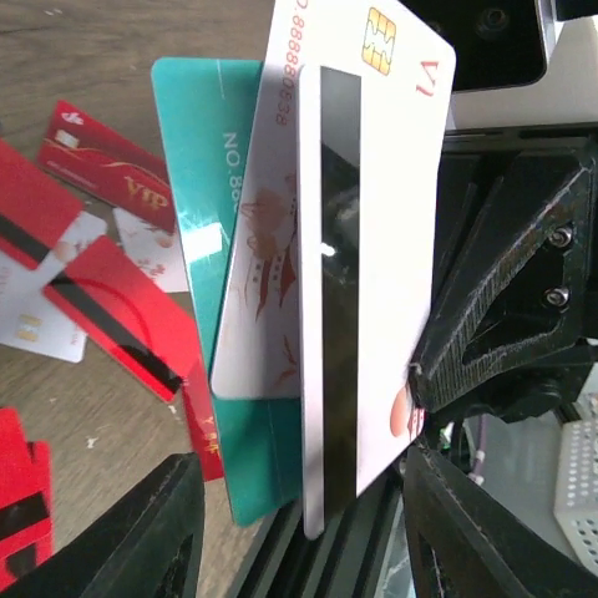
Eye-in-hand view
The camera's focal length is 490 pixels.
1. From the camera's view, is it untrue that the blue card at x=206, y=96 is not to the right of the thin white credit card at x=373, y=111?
No.
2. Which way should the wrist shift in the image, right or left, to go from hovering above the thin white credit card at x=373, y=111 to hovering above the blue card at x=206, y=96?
Left.
